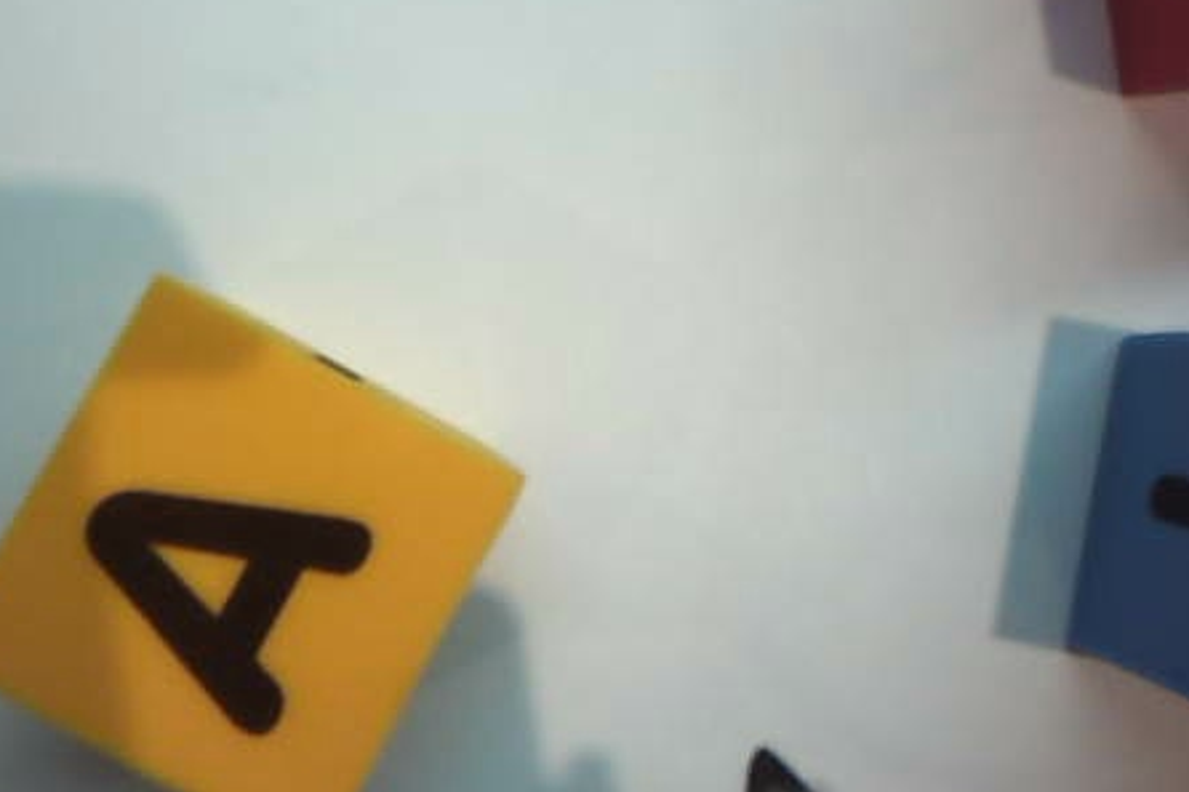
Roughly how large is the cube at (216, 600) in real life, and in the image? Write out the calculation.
Physical size ~ 5.0 cm
Edge pixels: (127, 761), (345, 369)
Apparent size = sqrt((345 - 127)**2 + (761 - 369)**2) = 449 px
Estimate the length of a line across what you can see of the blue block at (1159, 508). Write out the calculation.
Physical size ~ 5.2 cm
Edge pixels: (1159, 334), (1159, 684)
Apparent size = 684 - 334 = 350 px
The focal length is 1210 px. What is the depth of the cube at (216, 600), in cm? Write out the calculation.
Distance from the camera = focal length * physical size / apparent size = 1210 * 5.0 / 449 = 13.5 cm
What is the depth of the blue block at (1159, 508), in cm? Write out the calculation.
Distance from the camera = focal length * physical size / apparent size = 1210 * 5.2 / 350 = 18.0 cm
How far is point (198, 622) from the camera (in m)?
0.136
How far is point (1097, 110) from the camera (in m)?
0.193
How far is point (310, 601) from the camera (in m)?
0.136
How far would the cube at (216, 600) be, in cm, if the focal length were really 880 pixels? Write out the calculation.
Distance from the camera = focal length * physical size / apparent size = 880 * 5.0 / 449 = 9.8 cm
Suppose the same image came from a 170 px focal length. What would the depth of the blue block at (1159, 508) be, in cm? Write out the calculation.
Distance from the camera = focal length * physical size / apparent size = 170 * 5.2 / 350 = 2.5 cm
